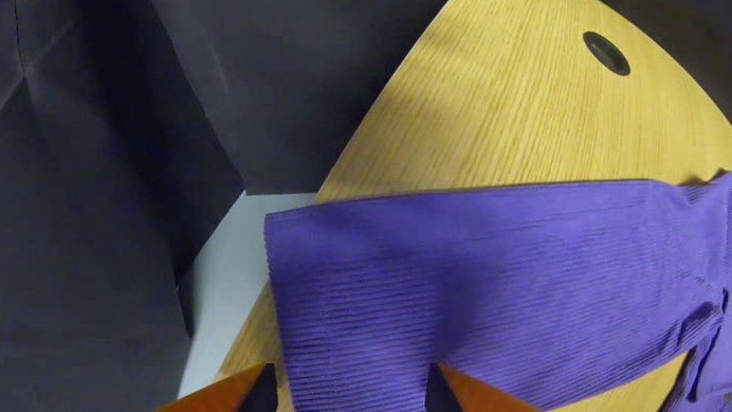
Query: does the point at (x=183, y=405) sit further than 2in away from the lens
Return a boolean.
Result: True
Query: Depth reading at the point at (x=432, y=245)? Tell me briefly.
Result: About 6.4in from the camera.
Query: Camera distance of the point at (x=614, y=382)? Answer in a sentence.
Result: The camera is 5.9in from the point at (x=614, y=382).
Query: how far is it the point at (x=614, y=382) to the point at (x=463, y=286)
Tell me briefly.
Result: 5.8in or so.
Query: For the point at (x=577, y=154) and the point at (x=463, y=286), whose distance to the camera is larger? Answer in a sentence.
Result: That's the point at (x=577, y=154).
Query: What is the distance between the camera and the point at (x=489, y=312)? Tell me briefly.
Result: 6.2in, roughly.
